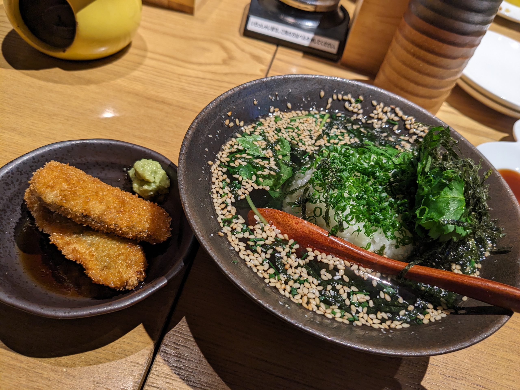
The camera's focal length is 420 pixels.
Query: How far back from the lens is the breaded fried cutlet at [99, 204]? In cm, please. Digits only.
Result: 21.4
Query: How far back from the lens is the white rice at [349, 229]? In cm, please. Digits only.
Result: 24.0
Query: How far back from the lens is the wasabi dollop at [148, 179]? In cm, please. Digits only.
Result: 22.8
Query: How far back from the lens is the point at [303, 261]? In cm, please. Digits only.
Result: 22.0
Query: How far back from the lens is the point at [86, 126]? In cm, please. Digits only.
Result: 28.3
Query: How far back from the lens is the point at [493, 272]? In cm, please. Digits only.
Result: 22.7
